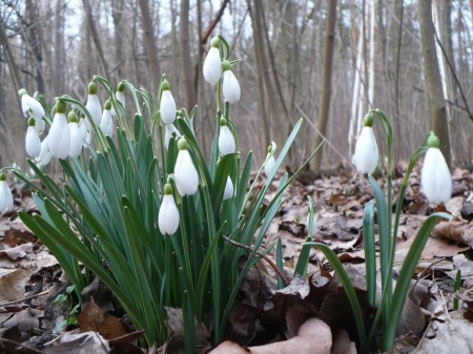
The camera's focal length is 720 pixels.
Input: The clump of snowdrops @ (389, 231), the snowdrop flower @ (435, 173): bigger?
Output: the clump of snowdrops
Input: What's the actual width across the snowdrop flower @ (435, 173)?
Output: 1.2 cm
